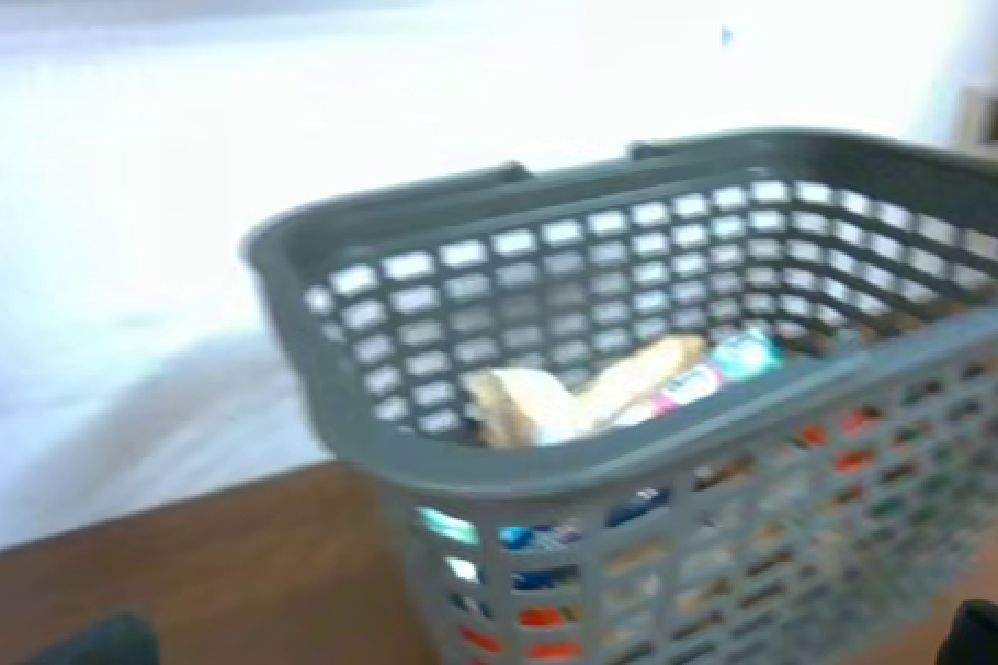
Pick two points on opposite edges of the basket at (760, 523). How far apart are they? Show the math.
Real size: about 36.3 cm
Opposite edges: (659, 145), (905, 618)
Size in the image = sqrt((905 - 659)^2 + (618 - 145)^2) = 533 px
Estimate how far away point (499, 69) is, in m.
0.571
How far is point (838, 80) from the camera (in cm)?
71.7
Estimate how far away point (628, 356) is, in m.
0.553
